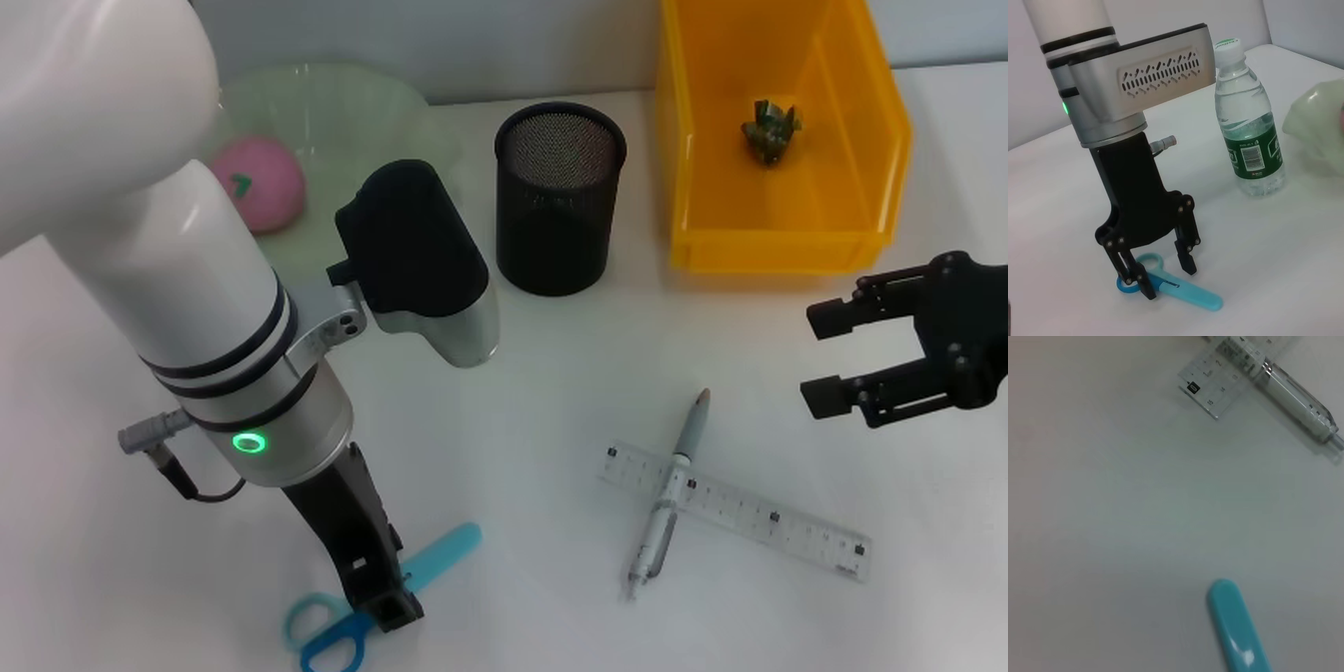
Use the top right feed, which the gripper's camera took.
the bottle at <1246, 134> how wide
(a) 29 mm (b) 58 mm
(b)
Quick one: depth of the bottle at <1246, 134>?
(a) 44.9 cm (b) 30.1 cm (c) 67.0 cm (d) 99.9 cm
(a)
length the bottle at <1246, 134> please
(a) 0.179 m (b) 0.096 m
(a)
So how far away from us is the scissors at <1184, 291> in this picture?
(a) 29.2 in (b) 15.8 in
(b)
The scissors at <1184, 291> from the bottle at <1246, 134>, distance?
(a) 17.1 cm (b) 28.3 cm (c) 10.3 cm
(a)
